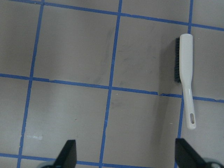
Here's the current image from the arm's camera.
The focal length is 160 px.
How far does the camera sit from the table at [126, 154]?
50.8 centimeters
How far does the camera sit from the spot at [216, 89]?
53.4 centimeters
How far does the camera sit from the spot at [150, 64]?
52.4 centimeters
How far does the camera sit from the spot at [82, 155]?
49.9 centimeters
